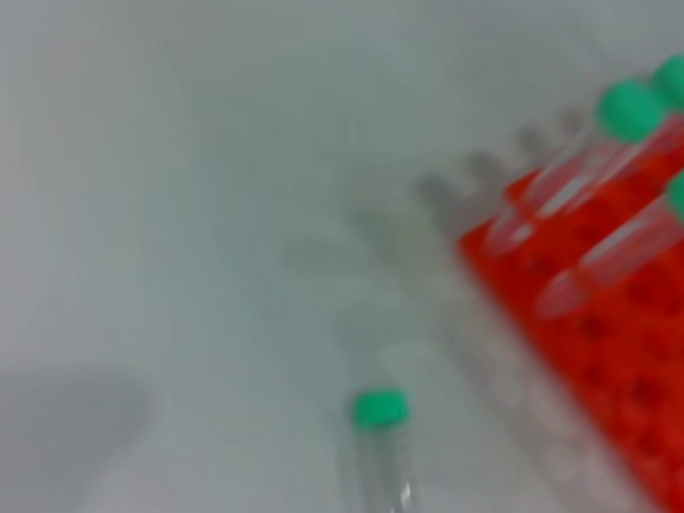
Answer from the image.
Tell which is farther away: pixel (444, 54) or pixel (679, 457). pixel (444, 54)
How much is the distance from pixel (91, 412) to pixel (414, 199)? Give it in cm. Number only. 18.0
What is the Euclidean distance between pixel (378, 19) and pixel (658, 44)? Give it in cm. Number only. 20.4
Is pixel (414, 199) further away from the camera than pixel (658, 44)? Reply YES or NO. NO
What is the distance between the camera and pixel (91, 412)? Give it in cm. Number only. 26.5
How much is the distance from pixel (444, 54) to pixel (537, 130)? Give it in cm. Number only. 6.8
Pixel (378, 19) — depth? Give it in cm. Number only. 41.1
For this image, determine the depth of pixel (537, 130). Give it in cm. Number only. 41.0
